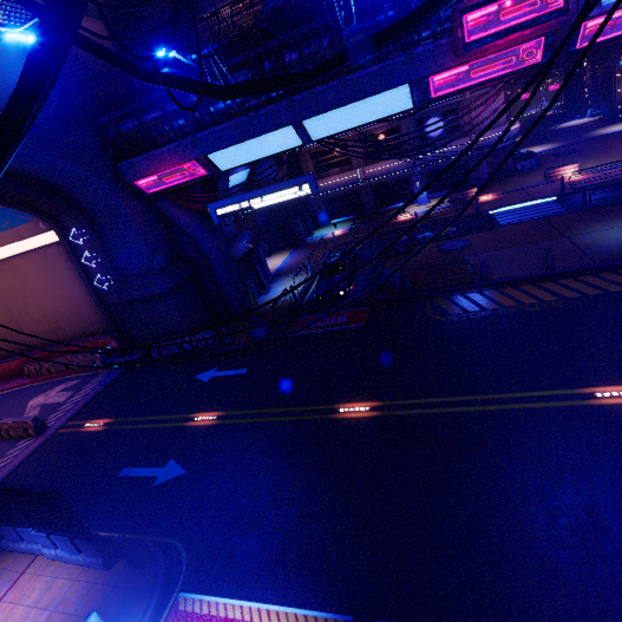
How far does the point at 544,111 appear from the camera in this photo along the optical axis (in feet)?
9.22

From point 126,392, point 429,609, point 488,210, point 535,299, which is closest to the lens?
point 429,609

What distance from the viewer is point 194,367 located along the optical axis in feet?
64.8

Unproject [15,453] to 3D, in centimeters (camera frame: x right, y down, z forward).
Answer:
(-1349, 645, 1750)

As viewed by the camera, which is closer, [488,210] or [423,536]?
[423,536]

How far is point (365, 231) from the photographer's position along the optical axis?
106 feet

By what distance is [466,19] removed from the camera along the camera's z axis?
12.5m

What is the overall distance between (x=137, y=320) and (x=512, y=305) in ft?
65.1

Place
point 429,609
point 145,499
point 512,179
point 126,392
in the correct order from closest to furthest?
point 429,609 < point 145,499 < point 126,392 < point 512,179

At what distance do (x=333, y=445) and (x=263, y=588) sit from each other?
13.7ft

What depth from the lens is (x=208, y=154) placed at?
57.3 feet

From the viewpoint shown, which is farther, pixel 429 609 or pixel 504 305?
pixel 504 305

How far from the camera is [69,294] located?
23880mm

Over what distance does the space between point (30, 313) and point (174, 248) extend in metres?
11.4

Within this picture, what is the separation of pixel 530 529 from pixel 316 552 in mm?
4741

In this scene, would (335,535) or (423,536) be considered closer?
(423,536)

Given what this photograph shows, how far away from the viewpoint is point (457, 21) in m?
12.5

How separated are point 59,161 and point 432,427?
60.7 feet

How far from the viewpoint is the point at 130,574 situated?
10076 millimetres

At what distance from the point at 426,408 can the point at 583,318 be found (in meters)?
7.04

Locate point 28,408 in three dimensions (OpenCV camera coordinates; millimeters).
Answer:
(-15880, 5425, 21396)

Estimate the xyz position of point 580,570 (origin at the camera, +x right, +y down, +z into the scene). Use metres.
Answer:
(5.06, 4.86, 7.50)

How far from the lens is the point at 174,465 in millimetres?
13538
